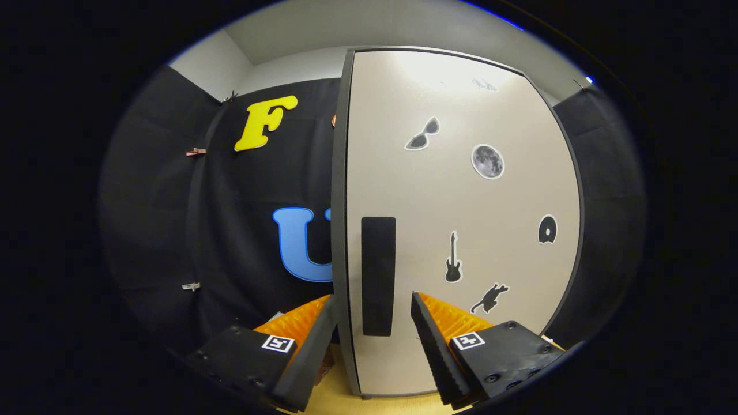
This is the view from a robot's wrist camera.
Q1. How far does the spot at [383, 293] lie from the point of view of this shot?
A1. 0.161 m

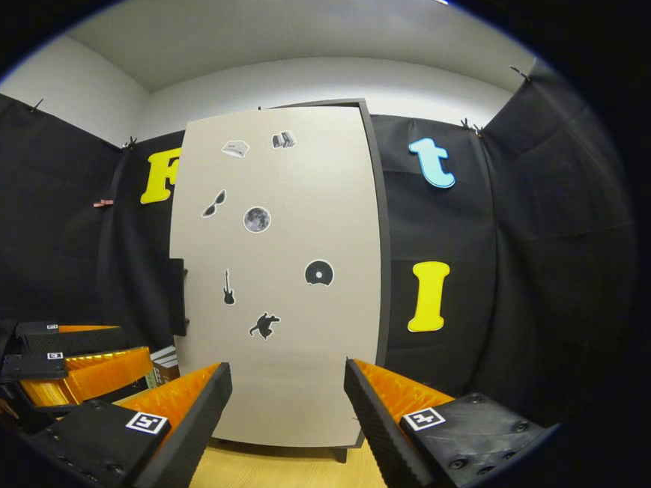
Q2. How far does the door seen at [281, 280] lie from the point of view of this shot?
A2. 0.392 m

